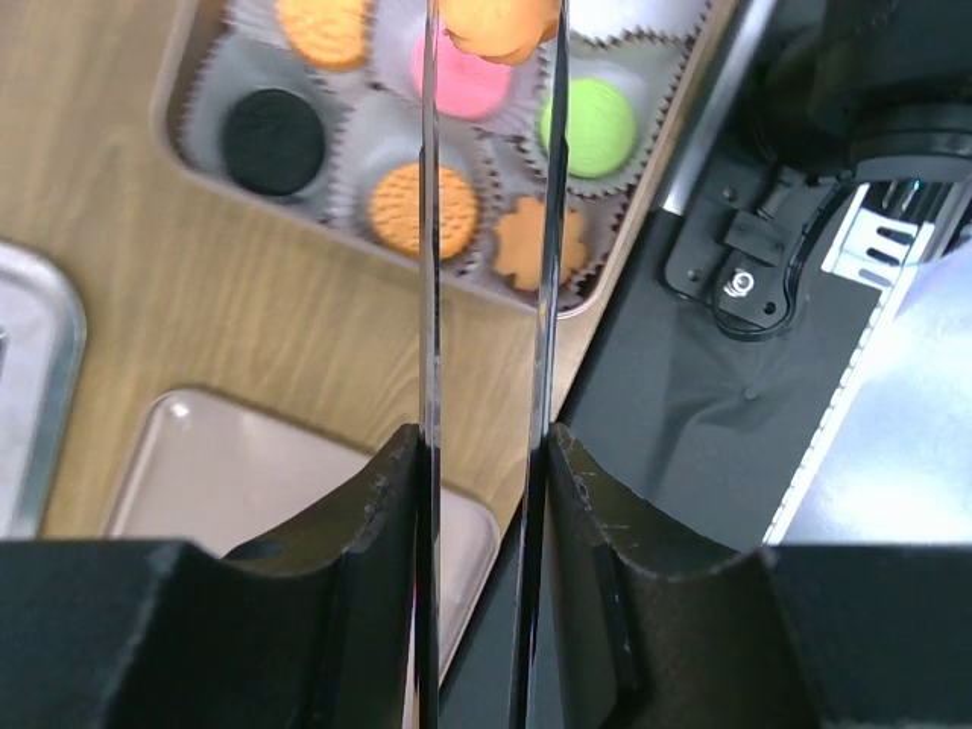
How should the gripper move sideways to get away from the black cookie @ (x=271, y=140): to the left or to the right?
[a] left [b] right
[b] right
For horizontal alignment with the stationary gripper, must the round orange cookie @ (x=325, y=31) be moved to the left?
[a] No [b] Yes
[a] No
